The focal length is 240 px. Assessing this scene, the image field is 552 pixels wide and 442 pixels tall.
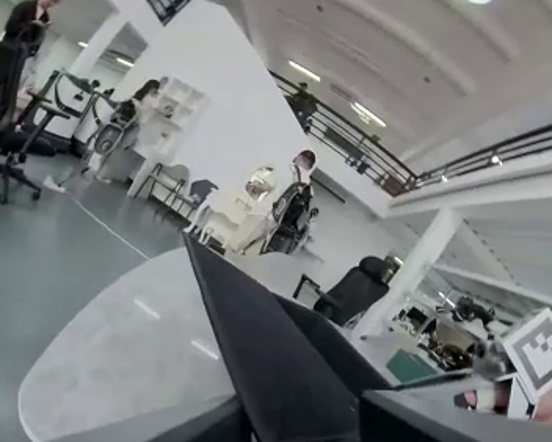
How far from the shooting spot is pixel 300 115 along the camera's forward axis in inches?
221.10

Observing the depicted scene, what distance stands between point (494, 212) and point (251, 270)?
2501mm

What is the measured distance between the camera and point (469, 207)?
2.254m

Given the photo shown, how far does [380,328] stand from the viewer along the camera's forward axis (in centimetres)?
258.3

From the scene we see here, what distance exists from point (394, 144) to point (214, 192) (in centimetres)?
725.9

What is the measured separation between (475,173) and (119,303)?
332.9 cm

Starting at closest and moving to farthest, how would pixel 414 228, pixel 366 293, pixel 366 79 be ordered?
pixel 366 293, pixel 414 228, pixel 366 79

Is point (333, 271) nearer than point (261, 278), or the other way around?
point (261, 278)

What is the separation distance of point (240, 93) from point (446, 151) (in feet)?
17.371

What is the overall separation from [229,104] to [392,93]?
5.332 m

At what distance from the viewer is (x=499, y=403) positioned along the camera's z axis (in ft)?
0.447

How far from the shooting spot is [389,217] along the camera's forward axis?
477.7 cm

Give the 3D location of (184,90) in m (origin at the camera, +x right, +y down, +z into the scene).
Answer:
(-1.490, -2.155, 3.730)

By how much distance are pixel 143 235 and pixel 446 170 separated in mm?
5076

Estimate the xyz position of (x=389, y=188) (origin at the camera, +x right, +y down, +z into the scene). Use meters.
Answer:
(2.648, -0.846, 5.319)

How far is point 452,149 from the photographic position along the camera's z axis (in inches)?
207.01

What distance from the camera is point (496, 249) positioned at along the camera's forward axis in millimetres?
2808

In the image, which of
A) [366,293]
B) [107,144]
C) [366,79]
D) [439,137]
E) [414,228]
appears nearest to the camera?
[366,293]

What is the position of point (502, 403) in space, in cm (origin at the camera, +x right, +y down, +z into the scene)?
(24.1, 18.1, 13.4)

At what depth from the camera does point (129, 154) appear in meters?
3.585

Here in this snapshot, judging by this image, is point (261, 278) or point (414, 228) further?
point (414, 228)

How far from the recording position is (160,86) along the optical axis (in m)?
3.740

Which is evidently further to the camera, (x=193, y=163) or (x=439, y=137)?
(x=439, y=137)
